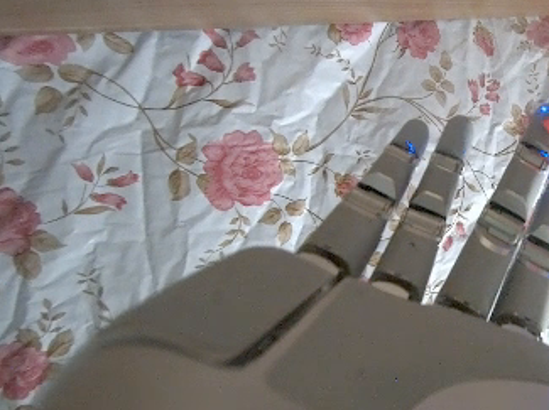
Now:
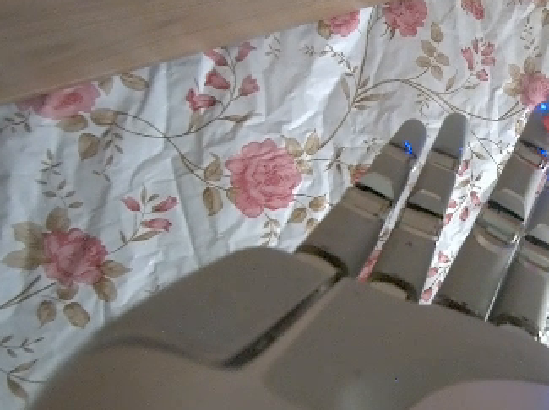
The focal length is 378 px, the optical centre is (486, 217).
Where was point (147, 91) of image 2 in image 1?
[131, 57]
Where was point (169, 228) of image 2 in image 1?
[122, 206]
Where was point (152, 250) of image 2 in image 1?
[96, 228]
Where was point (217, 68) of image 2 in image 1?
[214, 48]
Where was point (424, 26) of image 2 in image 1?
[435, 52]
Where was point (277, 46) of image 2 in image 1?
[283, 40]
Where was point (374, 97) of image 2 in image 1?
[374, 109]
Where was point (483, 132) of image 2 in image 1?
[479, 164]
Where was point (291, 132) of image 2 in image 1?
[281, 128]
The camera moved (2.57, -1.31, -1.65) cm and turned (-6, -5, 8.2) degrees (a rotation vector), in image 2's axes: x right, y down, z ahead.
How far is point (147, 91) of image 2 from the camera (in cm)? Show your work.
In image 1: (131, 57)
Lens distortion: small, but non-square pixels can throw off triangulation
Estimated depth: about 41.2 cm
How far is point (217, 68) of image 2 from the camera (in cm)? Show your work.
In image 1: (214, 48)
Lens distortion: small, but non-square pixels can throw off triangulation
Estimated depth: about 43.5 cm
